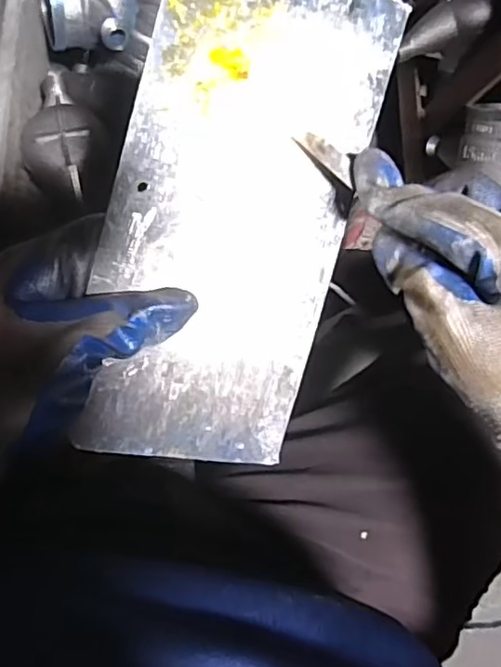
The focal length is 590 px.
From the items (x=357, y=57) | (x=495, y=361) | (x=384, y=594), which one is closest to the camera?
(x=495, y=361)

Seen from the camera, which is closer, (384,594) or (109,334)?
(109,334)

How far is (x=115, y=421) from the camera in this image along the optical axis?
268 millimetres

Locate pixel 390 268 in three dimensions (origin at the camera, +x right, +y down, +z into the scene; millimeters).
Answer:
(64, -30, 272)

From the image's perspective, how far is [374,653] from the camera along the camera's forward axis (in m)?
0.240

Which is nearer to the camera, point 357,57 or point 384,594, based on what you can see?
point 357,57

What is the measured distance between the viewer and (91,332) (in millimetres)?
226

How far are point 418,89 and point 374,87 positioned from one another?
18.44 inches

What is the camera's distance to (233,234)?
10.72 inches

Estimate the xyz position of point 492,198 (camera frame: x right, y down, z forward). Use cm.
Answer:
(10.0, -5.7, 24.8)

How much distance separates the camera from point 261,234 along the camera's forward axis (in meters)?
0.280

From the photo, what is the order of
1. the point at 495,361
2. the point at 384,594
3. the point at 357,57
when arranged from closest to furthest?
1. the point at 495,361
2. the point at 357,57
3. the point at 384,594

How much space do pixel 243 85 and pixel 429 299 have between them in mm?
122

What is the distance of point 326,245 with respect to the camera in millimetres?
296

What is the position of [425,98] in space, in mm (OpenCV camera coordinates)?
(208, -280, 695)

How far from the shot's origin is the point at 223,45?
9.54 inches

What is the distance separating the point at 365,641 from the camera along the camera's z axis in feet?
0.811

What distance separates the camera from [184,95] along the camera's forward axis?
0.240 m

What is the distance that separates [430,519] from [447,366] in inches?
7.45

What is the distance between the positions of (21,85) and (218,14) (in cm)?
36.9

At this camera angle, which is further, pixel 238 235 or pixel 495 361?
pixel 238 235

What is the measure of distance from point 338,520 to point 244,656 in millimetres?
194
